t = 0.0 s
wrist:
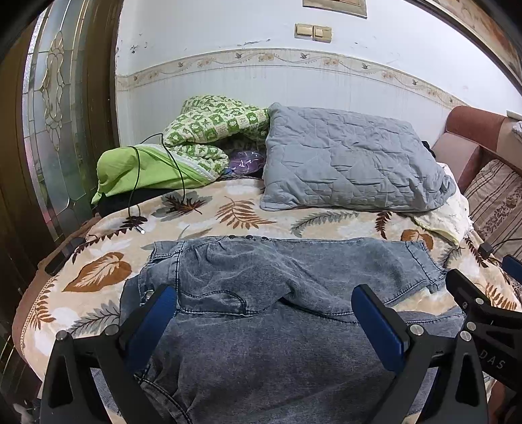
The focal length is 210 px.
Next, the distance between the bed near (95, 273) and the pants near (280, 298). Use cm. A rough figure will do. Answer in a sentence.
The estimated distance from the pants near (280, 298) to the bed near (95, 273) is 35 cm.

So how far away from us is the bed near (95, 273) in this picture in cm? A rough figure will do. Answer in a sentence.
In camera coordinates, the bed near (95, 273) has a depth of 29 cm.

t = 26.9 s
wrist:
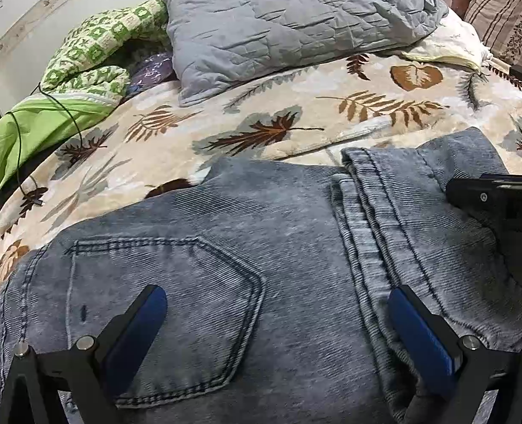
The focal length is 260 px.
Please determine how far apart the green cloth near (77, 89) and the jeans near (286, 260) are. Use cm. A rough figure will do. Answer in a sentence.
Measured in 3D, the distance from the green cloth near (77, 89) to the jeans near (286, 260) is 59 cm.

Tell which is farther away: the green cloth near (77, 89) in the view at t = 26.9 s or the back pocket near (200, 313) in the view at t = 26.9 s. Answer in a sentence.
Given the green cloth near (77, 89) in the view at t = 26.9 s and the back pocket near (200, 313) in the view at t = 26.9 s, the farther one from the lens is the green cloth.

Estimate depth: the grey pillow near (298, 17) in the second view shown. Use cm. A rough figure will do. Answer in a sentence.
The picture puts the grey pillow near (298, 17) in the second view shown at a depth of 39 cm.

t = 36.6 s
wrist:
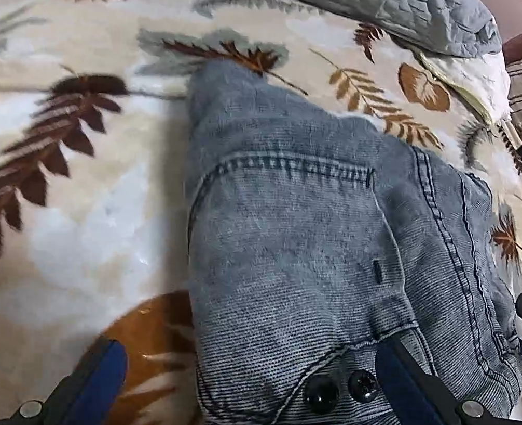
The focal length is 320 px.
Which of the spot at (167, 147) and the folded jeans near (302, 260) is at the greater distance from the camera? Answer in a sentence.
Between the folded jeans near (302, 260) and the spot at (167, 147), the one that lies farther from the camera is the spot at (167, 147).

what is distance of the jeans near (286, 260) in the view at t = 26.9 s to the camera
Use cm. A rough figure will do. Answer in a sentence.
The distance between the lens and the jeans near (286, 260) in the view at t = 26.9 s is 14 cm.

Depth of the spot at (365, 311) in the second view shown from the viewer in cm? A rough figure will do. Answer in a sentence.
The picture puts the spot at (365, 311) in the second view shown at a depth of 11 cm.

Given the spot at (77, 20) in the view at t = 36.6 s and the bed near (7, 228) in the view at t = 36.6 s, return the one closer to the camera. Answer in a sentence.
Checking the spot at (77, 20) in the view at t = 36.6 s against the bed near (7, 228) in the view at t = 36.6 s, the one with less depth is the bed near (7, 228) in the view at t = 36.6 s.

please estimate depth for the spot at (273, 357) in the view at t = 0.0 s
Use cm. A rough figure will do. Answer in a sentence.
The spot at (273, 357) in the view at t = 0.0 s appears at a camera distance of 19 cm.

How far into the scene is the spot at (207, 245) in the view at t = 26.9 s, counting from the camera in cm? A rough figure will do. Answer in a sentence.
The range from the camera to the spot at (207, 245) in the view at t = 26.9 s is 16 cm.

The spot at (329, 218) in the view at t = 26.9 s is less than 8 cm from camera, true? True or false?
False.

